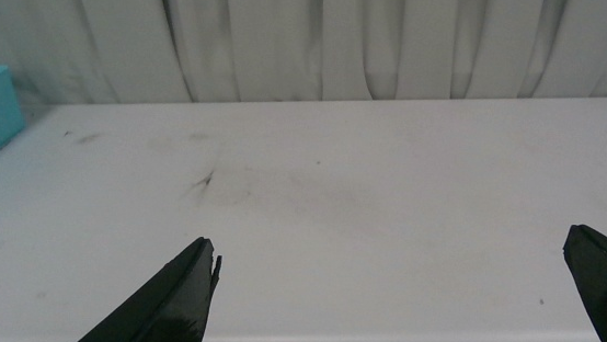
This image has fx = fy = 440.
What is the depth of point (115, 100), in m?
0.704
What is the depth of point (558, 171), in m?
0.557
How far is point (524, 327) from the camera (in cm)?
36.8
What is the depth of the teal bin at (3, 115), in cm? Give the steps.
Physical span ≈ 11.0 cm
Opposite edges: (4, 66), (4, 144)
Span in pixels = 144 - 66 = 78 px
Depth = focal length * physical span / span in pixels = 440 * 11.0 / 78 = 62.1 cm
